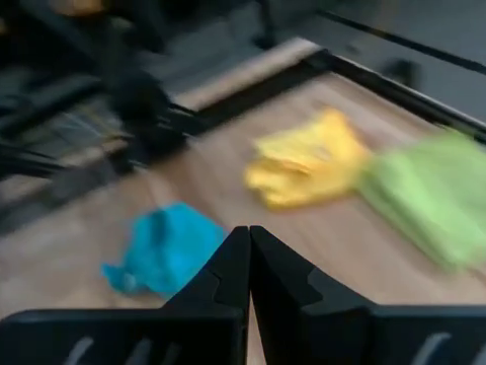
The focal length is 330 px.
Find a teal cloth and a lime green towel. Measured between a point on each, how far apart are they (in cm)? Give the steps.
Teal cloth: pixel (177, 237), depth ~ 38.4 cm
Lime green towel: pixel (456, 197), depth ~ 38.1 cm
Offset in the image plane ~ 32.9 cm
Depth offset = 38.4 - 38.1 = 0.3 cm
Straight-line distance = sqrt(offset in the image plane**2 + depth offset**2) = sqrt(32.9**2 + 0.3**2) = 32.9 cm
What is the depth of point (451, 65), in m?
1.965
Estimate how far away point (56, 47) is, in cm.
22.2
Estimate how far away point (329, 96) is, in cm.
59.2
